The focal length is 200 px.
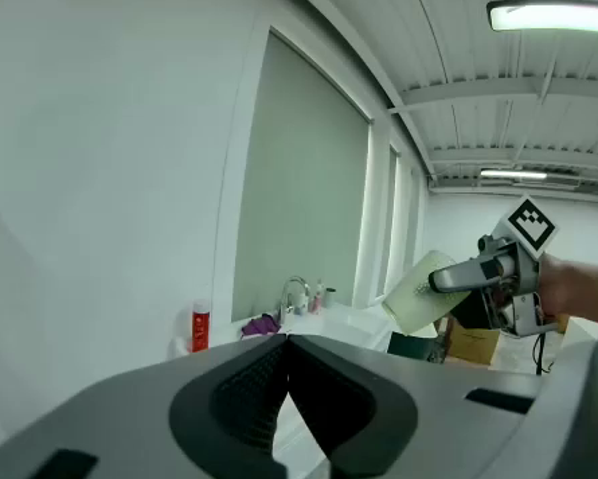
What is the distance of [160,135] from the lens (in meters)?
0.54

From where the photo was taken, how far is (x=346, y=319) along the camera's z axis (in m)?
1.17

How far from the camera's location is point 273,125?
1.11 metres

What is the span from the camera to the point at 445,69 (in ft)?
4.75

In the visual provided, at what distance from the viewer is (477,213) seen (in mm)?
3948

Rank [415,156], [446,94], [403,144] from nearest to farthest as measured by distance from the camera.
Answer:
1. [446,94]
2. [403,144]
3. [415,156]

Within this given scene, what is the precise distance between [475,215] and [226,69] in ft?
18.40

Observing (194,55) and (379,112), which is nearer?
(194,55)

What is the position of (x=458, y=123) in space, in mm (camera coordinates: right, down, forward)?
(2434, -1747, 2360)

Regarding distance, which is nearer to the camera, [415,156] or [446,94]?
[446,94]

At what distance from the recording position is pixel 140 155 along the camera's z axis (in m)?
0.51

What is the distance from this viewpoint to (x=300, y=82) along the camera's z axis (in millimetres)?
1245

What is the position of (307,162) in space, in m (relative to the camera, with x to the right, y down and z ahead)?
(0.058, -0.546, 1.374)

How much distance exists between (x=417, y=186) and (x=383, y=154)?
6.444 ft

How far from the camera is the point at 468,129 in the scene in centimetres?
245.9

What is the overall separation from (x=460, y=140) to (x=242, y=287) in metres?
4.14

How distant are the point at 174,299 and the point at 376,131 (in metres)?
2.56

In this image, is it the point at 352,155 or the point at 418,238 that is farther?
the point at 418,238

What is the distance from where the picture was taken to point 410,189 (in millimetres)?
3129

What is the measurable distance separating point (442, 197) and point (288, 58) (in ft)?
16.46

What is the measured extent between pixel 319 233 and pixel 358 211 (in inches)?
29.15

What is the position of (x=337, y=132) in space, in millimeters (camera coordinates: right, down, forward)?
(350, -951, 1663)

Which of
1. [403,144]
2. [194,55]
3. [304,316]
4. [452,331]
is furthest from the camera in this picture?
[403,144]
